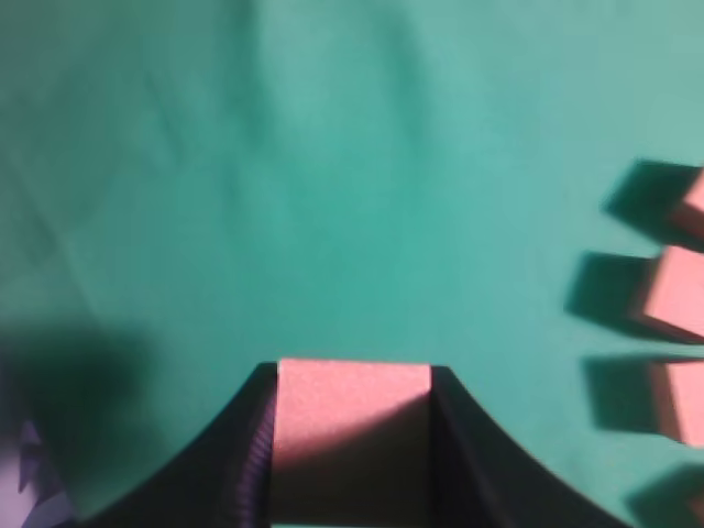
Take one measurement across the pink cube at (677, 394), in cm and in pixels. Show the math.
Physical span ~ 3.1 cm
Edge pixels: (677, 362), (677, 440)
Apparent span = 440 - 362 = 78 px
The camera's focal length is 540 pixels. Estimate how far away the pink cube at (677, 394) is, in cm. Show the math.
Distance from the camera = focal length * physical span / apparent span = 540 * 3.1 / 78 = 21.5 cm
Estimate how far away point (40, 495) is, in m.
0.34
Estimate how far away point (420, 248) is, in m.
0.27
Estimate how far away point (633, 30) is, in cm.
27.2
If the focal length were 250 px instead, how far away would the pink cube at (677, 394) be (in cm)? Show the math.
Distance from the camera = focal length * physical span / apparent span = 250 * 3.1 / 78 = 9.9 cm
